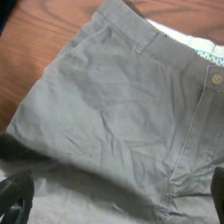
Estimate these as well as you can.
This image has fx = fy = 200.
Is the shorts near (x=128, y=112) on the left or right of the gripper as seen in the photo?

right

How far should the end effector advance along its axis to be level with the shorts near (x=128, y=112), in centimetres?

19.8 centimetres

